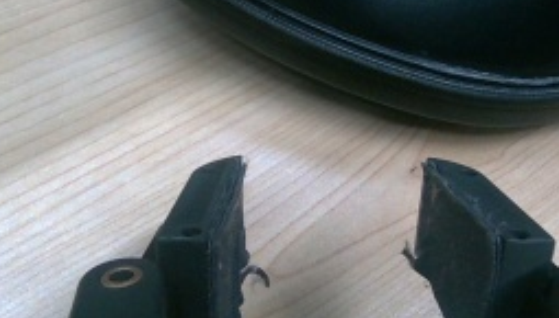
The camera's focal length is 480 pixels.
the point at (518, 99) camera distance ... 0.14 m
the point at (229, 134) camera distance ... 0.16 m
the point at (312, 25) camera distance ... 0.14 m
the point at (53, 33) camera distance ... 0.18 m
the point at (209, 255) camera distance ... 0.07 m
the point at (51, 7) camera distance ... 0.18 m
